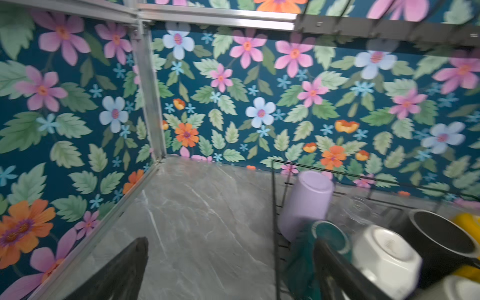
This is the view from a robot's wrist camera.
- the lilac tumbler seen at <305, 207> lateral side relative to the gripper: right
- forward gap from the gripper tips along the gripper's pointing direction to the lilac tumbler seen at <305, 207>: 165 mm
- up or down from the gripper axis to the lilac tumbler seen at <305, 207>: down
